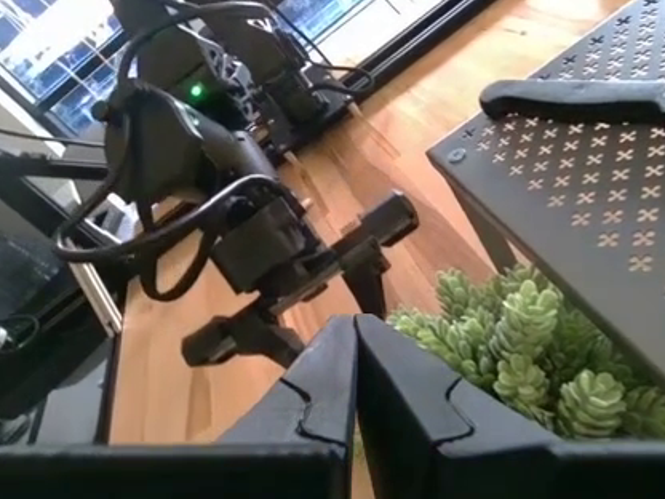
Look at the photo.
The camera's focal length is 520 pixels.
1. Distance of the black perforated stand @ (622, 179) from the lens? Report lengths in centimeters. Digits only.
20.9
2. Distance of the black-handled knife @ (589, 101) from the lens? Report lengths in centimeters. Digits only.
23.3
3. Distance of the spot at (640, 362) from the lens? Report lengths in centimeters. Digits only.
16.3
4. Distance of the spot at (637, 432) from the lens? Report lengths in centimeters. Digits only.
17.1
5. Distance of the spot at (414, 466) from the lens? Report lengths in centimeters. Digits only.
6.6
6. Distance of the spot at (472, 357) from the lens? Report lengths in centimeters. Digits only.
19.7
